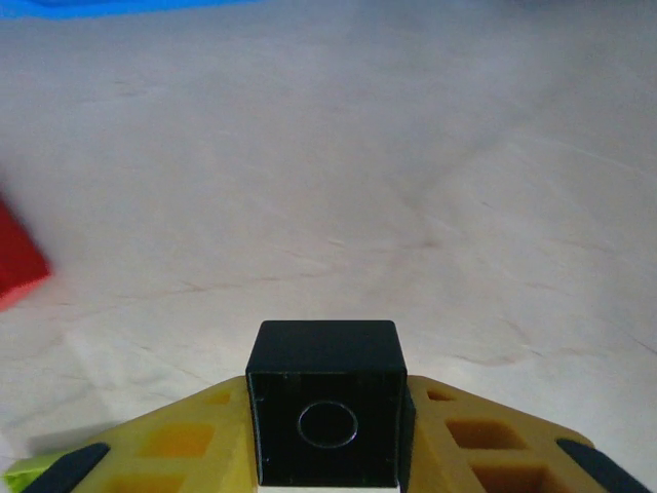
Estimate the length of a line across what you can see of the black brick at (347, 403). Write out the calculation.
Real size ≈ 3.0 cm
Edges: (252, 403), (409, 403)
Size in pixels = 409 - 252 = 157 px
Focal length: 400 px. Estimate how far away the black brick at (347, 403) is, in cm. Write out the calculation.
Distance from the camera = focal length · real size / size in pixels = 400 · 3.0 / 157 = 7.6 cm
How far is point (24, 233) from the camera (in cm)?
17.2
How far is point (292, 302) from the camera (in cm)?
16.3
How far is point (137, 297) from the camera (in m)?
0.175
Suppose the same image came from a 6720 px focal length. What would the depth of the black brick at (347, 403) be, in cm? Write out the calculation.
Distance from the camera = focal length · real size / size in pixels = 6720 · 3.0 / 157 = 128.4 cm
